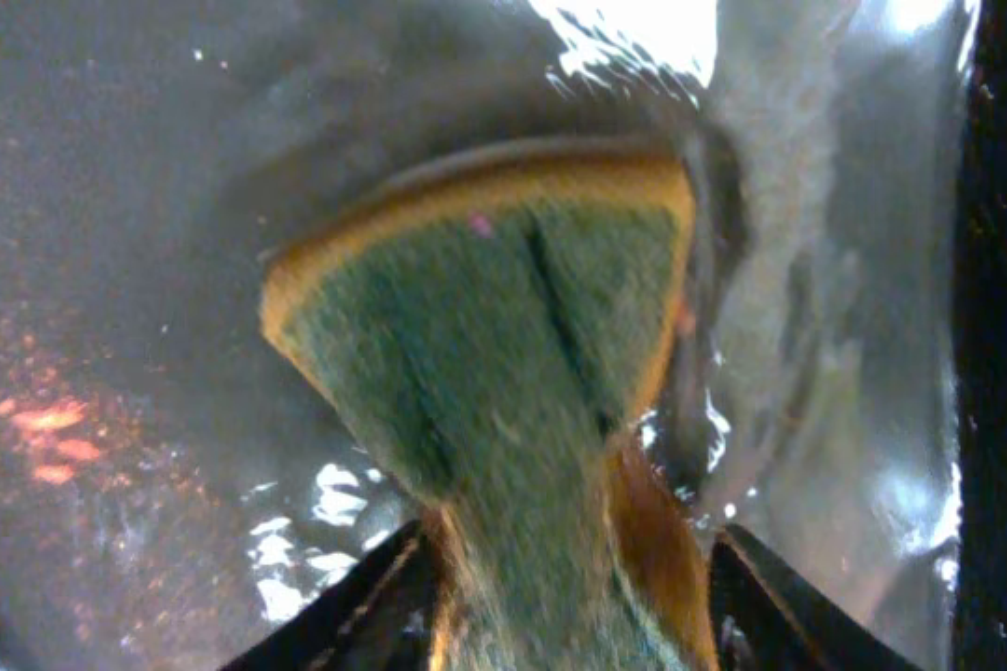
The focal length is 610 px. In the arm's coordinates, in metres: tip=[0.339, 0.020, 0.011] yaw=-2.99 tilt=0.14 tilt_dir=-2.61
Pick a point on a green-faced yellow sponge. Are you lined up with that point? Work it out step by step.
Green-faced yellow sponge: at (470, 315)
Where the gripper would land: (569, 555)
Offset right in the image ≈ -0.013 m
Offset up in the image ≈ 0.041 m
Image right, in the arm's axes = (cos(yaw), sin(yaw)) = (cos(-2.99), sin(-2.99)) = (-0.989, -0.151)
Image up, in the arm's axes = (-sin(yaw), cos(yaw)) = (0.151, -0.989)
Move = offset right × image right + offset up × image up = -0.013 × (-0.989, -0.151) + 0.041 × (0.151, -0.989) = (0.019, -0.039) m
Target = tip + move = (0.339, 0.020) + (0.019, -0.039) = (0.358, -0.019) m
Distance to move = √(0.019² + (-0.039)²) = 0.043 m
Lined up (within 0.02 m)? 0.043 ≥ 0.02, so no
